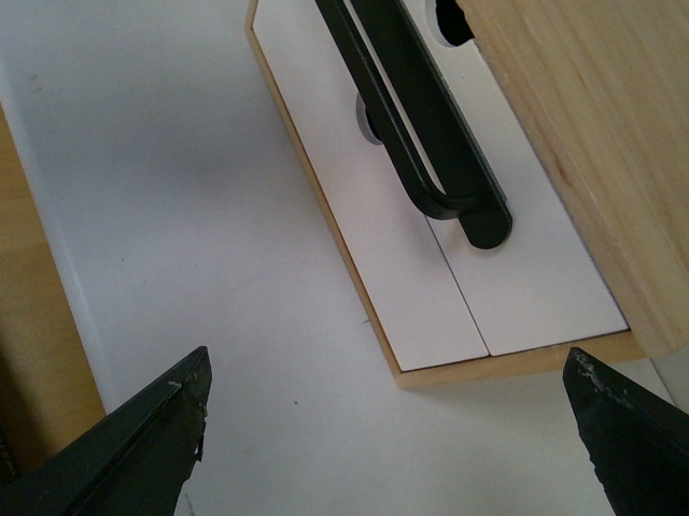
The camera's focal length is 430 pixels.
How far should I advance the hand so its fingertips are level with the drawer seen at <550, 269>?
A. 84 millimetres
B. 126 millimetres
A

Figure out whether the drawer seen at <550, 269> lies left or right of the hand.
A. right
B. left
A

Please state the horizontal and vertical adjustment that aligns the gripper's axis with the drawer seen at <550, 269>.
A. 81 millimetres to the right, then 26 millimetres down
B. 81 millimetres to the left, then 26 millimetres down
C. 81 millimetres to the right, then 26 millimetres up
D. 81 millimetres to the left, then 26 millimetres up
A

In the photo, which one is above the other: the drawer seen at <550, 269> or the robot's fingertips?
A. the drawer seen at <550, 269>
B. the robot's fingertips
A

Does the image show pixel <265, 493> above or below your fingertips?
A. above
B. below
B

